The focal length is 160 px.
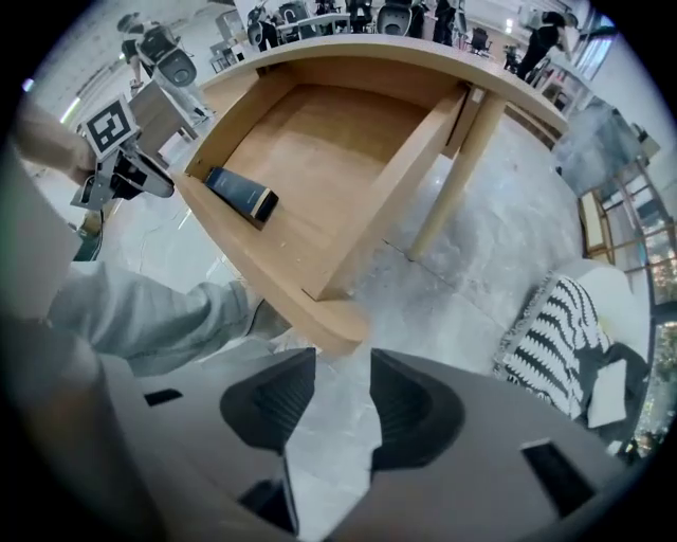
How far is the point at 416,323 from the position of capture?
42.5cm

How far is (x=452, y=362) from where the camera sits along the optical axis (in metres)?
0.39

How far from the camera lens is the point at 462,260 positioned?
0.45m

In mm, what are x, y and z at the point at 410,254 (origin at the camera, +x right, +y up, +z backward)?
(198, 53, -439)

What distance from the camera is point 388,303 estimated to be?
44.5cm

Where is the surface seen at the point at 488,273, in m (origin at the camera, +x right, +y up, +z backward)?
(0.496, -0.003, -0.433)

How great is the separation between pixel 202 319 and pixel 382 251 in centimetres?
50.2

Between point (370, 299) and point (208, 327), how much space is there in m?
0.41

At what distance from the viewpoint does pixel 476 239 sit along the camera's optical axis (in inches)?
18.22

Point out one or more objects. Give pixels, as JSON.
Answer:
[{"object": "table leg", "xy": [465, 159]}]

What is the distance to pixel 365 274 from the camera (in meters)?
0.47

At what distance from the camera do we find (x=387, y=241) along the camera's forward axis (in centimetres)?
48.5

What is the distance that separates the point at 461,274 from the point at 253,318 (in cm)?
66.4

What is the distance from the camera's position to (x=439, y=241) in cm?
47.3

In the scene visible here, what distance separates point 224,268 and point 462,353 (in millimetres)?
867

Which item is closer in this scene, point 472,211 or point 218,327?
point 218,327

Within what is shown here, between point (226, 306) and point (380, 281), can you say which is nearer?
point (226, 306)

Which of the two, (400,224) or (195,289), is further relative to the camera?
(400,224)
